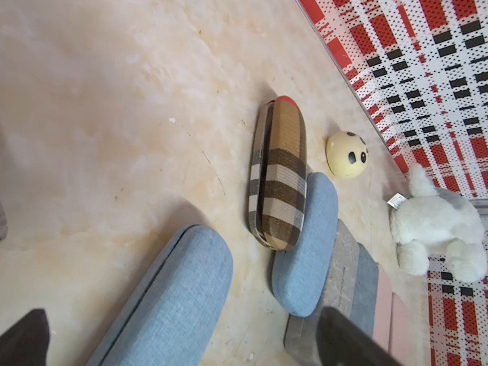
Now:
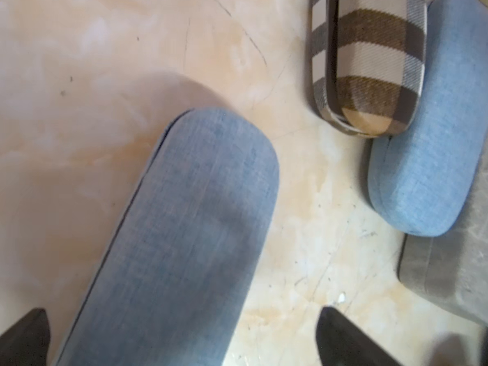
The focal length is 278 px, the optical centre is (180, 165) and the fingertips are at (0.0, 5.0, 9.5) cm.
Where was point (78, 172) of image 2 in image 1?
[114, 250]
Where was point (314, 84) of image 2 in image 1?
[249, 212]
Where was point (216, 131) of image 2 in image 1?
[210, 242]
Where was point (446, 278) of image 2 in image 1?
[309, 345]
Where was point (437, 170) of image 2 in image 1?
[307, 275]
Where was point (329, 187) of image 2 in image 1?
[250, 277]
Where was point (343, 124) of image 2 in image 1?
[262, 239]
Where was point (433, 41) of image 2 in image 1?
[308, 201]
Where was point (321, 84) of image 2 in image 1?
[253, 214]
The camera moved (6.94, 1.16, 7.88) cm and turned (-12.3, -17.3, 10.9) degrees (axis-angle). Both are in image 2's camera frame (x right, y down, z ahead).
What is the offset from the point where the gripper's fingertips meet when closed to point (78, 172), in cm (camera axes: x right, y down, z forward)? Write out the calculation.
In image 1: (114, 250)
Lens distortion: small
Without the rotation = (114, 250) rotated by (12.3, 17.3, -10.9) degrees = (211, 189)
Disparity in x = 211 - 78 = 133 px
Pixels from centre = 211 - 180 = 31 px
Depth = (focal length * move right - pixels from centre * move ahead) / disparity = (278 * 6.94 - 31 * 7.88) / 133 = (1929.32 - 244.28) / 133 = 1685.04 / 133 = 12.7 cm
Right of the camera = (x - centre x) * depth / focal length = (78 - 180) * 12.7 / 278 = -4.7 cm
Down from the camera = (y - centre y) * depth / focal length = (172 - 165) * 12.7 / 278 = 0.3 cm
Offset = (right, down, depth) - fingertips = (-4.7, 0.3, 12.7) - (0.0, 5.0, 9.5) = (-4.7, -4.7, 3.2) cm
Between the fingers? no
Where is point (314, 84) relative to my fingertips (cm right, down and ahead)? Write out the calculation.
In image 1: (249, 212)
Lens distortion: small, but non-square pixels can throw off triangulation
Estimated depth: about 16.7 cm
Right of the camera: about 8.0 cm
Down from the camera: about -4.6 cm
Offset = (right, down, depth) - fingertips = (8.0, -4.6, 16.7) - (0.0, 5.0, 9.5) = (8.0, -9.6, 7.2) cm
Between the fingers? no
